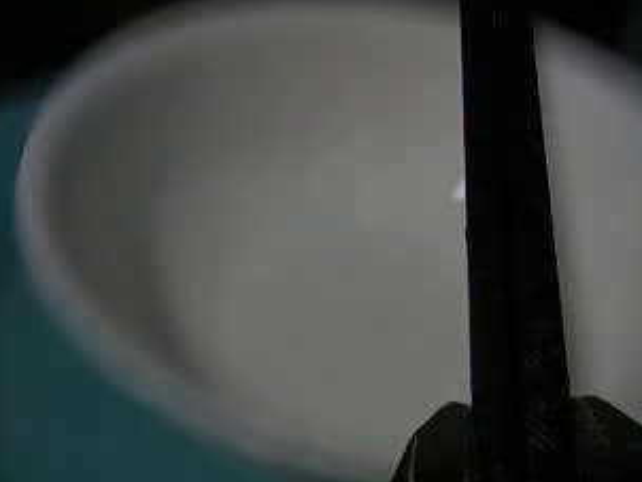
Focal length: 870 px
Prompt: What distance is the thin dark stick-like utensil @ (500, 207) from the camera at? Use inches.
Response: Roughly 4.9 inches.

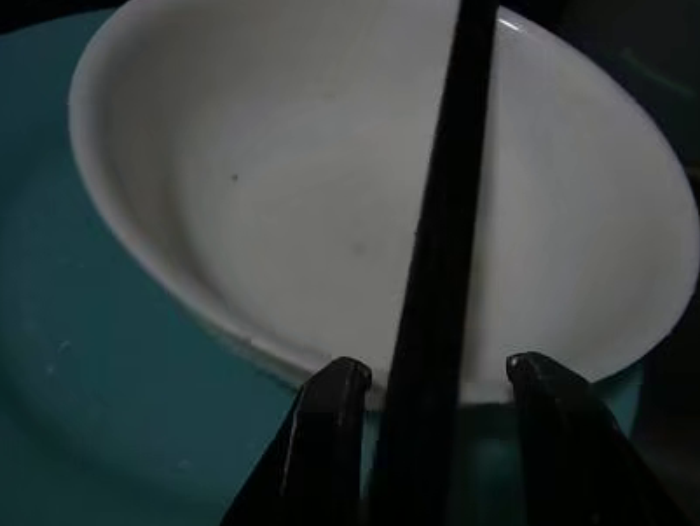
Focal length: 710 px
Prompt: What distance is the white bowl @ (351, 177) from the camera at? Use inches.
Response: Roughly 8.2 inches.

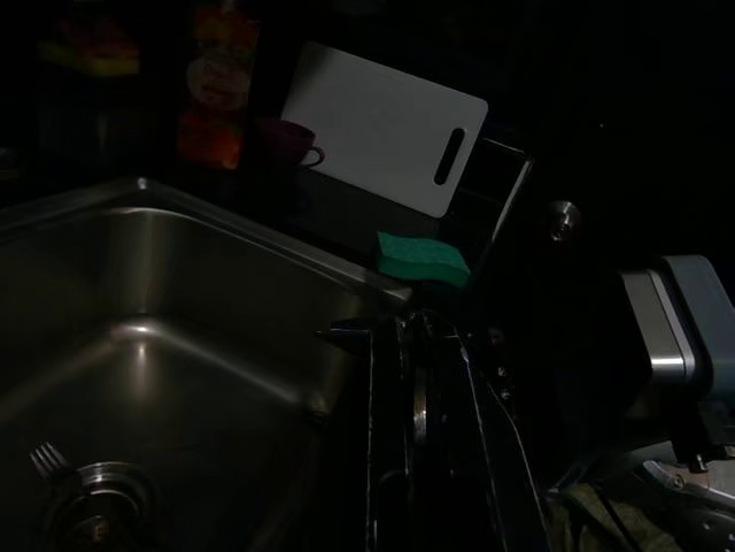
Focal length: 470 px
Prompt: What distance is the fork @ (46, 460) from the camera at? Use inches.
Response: Roughly 18.4 inches.

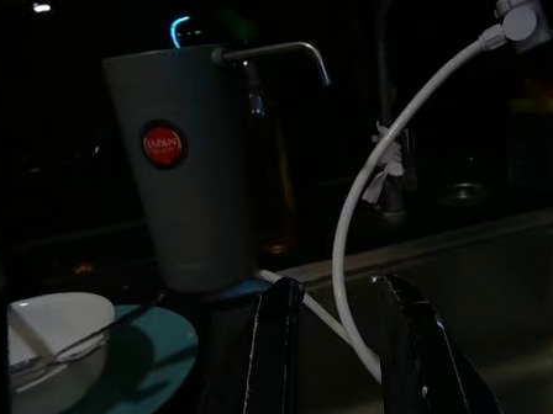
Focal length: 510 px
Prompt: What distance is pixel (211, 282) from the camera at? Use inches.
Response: Roughly 20.5 inches.

